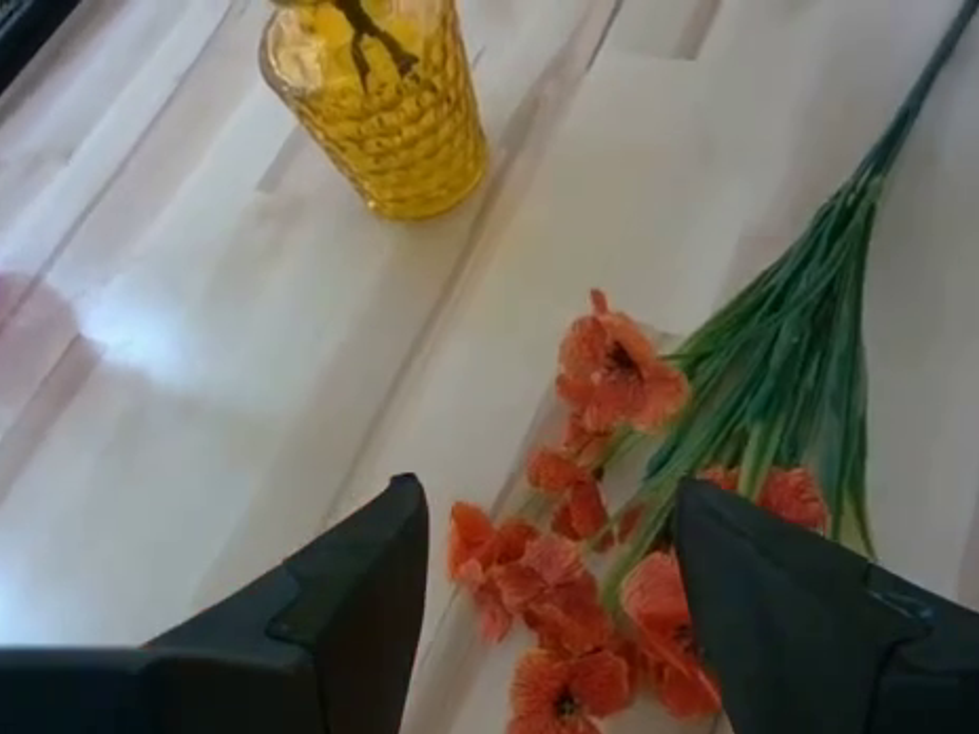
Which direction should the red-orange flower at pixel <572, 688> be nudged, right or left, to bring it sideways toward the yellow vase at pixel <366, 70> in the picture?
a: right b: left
b
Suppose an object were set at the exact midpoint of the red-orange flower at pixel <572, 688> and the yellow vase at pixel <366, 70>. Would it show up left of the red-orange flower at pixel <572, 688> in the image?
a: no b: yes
b
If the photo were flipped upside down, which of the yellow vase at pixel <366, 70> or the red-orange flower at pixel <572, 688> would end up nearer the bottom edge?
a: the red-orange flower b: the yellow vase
b
